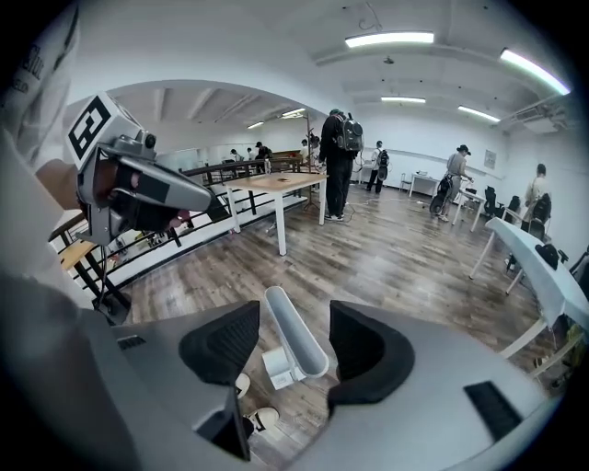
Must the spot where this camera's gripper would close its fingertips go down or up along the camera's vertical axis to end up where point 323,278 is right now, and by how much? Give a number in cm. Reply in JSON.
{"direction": "down", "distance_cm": 35.4}

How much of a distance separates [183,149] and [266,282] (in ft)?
22.06

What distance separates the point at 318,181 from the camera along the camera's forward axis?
158.5 centimetres

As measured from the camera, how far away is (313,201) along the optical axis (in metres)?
3.17

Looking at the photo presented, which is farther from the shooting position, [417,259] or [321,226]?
[321,226]

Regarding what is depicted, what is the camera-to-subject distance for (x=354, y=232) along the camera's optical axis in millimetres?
1898

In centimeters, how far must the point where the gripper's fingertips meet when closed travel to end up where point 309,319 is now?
96.8

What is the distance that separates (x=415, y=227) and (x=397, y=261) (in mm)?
1220

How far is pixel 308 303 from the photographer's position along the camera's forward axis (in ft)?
3.31

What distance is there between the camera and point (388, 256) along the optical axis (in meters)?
1.41

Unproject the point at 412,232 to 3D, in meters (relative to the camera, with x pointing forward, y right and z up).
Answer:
(1.815, 1.916, 0.022)

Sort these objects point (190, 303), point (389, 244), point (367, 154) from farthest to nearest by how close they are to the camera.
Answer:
point (367, 154), point (389, 244), point (190, 303)

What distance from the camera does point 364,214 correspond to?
2434 millimetres

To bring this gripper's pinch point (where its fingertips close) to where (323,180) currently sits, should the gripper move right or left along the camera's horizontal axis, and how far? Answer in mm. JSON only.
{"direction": "right", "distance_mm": 414}

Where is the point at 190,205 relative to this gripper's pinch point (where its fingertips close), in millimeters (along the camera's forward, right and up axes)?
(19, -99, 82)

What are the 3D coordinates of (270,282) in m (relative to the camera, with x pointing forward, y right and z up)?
(1.198, -0.198, -0.440)

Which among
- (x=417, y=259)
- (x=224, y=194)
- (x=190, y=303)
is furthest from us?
(x=224, y=194)

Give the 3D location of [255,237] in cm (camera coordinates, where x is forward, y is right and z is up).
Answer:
(187.7, -50.6, -5.7)

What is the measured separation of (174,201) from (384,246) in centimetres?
195.2

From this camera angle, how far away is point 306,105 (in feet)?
7.76

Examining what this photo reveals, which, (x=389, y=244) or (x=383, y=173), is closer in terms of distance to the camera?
(x=389, y=244)

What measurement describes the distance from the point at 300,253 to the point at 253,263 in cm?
52.4

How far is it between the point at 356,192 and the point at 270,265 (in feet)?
11.85

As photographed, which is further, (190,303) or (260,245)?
(260,245)

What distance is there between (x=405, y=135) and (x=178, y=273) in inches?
269.20

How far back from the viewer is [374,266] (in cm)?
129.3

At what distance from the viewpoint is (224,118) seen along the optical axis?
4.71m
